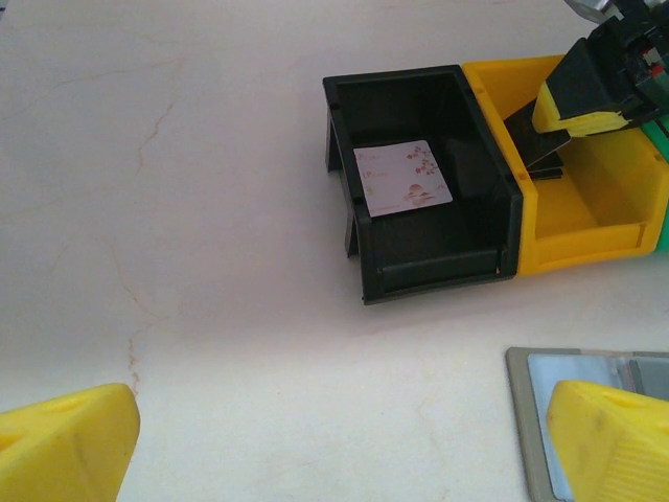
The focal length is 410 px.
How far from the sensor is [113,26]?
1.568 feet

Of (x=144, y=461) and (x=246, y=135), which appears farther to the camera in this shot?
(x=246, y=135)

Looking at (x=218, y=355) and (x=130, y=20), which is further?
(x=130, y=20)

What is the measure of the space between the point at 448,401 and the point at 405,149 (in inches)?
8.90

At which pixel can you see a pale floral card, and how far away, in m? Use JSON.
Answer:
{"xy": [404, 178], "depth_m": 0.375}

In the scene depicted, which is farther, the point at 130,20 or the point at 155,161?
the point at 130,20

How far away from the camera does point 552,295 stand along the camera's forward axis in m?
0.337

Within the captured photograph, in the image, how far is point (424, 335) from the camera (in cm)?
31.9

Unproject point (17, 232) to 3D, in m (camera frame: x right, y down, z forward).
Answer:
(-0.272, -0.015, 0.349)

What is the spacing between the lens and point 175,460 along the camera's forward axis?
0.274m

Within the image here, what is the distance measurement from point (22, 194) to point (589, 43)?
0.480m

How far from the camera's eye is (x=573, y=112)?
29.8cm

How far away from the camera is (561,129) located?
31.9cm

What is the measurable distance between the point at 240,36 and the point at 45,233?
30.1cm

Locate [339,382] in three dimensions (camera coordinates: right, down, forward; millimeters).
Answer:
(3, 96, 300)

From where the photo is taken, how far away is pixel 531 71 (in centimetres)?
35.8

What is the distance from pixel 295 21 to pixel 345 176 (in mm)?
301

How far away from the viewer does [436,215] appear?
0.362 m
